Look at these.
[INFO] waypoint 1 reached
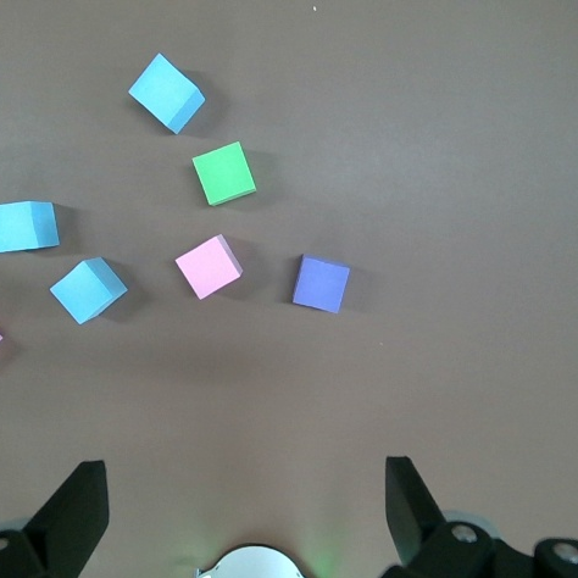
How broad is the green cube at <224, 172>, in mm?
63 mm

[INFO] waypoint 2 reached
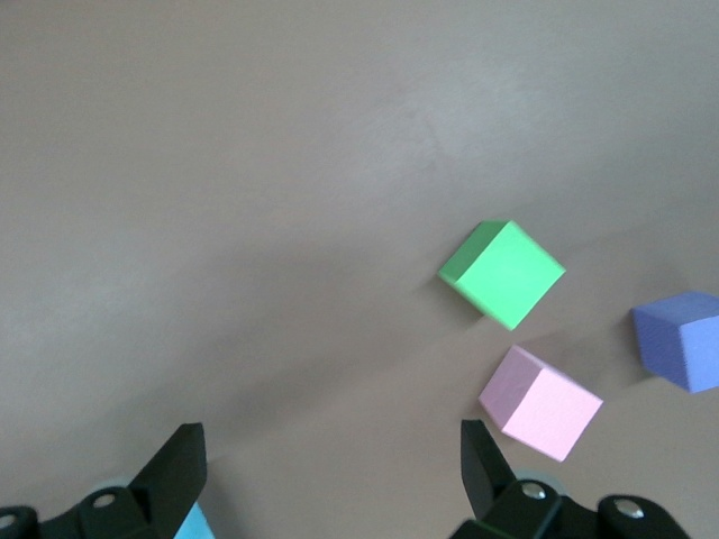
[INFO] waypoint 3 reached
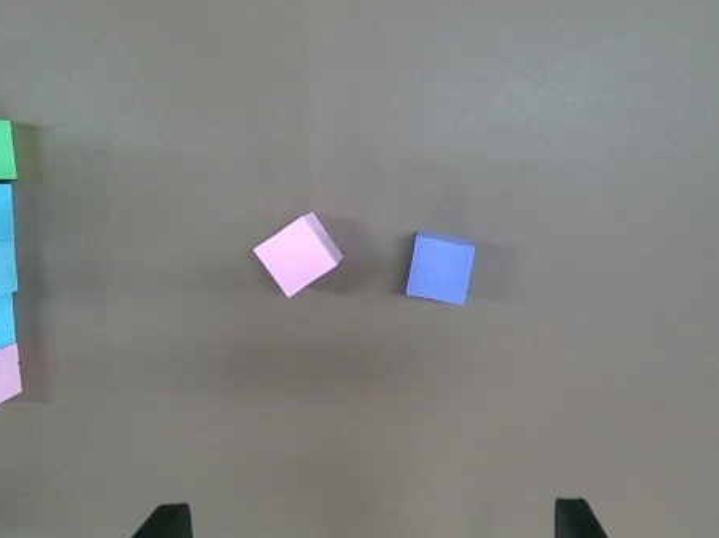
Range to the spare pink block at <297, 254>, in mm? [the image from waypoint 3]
608 mm

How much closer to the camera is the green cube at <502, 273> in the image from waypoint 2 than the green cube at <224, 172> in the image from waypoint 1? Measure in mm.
247 mm

